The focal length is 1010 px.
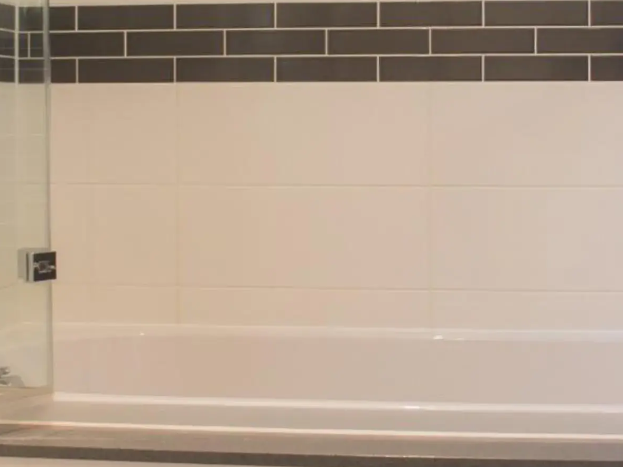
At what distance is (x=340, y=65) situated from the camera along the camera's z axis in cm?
223

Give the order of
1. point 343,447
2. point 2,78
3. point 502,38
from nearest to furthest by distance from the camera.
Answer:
point 343,447 → point 2,78 → point 502,38

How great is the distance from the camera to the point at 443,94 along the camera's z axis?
2197 mm

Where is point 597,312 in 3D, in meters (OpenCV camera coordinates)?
(0.63, 0.17, 2.19)

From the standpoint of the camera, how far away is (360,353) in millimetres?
2262

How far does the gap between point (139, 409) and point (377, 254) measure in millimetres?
743

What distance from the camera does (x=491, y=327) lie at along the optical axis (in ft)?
7.34

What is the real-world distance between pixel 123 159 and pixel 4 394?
2.57ft

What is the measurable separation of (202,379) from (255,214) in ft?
1.26

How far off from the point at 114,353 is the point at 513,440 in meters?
1.09

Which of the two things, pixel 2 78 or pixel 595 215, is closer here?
pixel 2 78

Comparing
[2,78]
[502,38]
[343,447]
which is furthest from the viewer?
[502,38]

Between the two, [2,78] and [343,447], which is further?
[2,78]

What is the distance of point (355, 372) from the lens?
7.44 ft

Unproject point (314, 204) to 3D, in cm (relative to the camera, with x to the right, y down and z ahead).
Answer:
(1, -7, 228)

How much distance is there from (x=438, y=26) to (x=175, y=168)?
676 mm

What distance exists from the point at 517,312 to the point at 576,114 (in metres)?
0.45

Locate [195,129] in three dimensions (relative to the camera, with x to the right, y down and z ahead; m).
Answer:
(-0.26, -0.24, 2.31)

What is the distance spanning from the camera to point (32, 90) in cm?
181

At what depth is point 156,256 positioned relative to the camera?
92.9 inches

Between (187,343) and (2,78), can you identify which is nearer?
(2,78)

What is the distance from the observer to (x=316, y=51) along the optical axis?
2.24m

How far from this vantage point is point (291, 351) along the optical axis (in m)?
2.29
